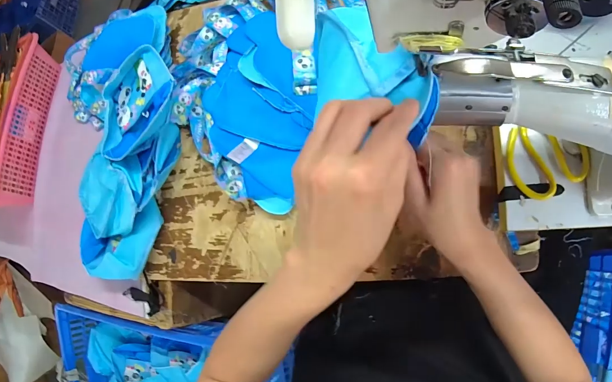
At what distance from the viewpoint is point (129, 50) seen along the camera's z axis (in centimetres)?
59.6

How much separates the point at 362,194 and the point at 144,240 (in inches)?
18.80

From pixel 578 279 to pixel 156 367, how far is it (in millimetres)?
1072

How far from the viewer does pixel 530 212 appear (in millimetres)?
367

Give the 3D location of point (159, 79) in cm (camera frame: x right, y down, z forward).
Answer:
(-23.6, -17.5, 49.4)

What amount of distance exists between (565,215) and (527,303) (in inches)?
6.30

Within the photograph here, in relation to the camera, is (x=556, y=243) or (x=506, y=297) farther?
(x=556, y=243)

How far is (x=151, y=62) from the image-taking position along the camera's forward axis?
0.508 m

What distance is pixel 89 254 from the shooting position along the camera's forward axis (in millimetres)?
563

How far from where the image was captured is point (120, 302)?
23.85 inches

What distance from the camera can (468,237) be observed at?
10.77 inches

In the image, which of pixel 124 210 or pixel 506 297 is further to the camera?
pixel 124 210

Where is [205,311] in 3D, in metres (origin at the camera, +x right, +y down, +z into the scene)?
(-0.211, 0.239, 0.654)

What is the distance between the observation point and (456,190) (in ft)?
0.856

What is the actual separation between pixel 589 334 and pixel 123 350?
3.970ft

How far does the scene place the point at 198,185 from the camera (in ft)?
1.916

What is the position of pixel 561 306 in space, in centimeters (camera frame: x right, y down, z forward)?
(42.9, 19.8, 44.8)

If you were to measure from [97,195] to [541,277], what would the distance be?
2.612 ft

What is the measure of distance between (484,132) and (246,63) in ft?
1.279

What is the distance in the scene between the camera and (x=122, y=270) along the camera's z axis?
1.767 ft
